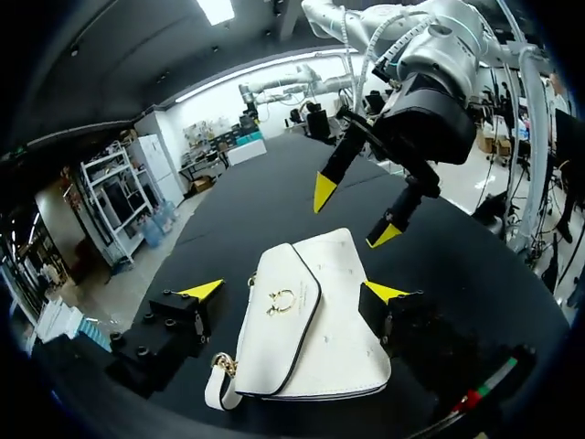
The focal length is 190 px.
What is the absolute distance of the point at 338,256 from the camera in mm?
215

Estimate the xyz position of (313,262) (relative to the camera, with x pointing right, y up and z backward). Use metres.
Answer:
(0.024, -0.052, -0.220)

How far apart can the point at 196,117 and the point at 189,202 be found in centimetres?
242.4

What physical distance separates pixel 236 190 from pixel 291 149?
0.631 metres

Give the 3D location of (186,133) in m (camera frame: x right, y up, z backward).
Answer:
(-2.998, 2.358, -4.495)

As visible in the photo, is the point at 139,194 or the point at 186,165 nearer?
the point at 139,194

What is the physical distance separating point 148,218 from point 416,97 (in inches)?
134.56

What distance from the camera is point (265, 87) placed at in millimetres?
1223

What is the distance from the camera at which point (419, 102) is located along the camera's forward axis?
103 millimetres

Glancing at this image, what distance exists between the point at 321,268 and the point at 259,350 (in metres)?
0.110

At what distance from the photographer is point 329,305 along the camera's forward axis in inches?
6.45

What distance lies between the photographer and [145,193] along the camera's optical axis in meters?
3.215

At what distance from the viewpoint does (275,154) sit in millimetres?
1282

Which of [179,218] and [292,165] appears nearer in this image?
[292,165]

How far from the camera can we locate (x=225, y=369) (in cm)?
13.5

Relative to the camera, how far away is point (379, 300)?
8.2cm

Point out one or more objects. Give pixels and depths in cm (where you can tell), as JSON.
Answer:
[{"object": "small gold clasp", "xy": [281, 296], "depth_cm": 18.9}, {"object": "bag", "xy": [315, 334], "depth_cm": 14.2}, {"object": "gold ring", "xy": [223, 364]}]
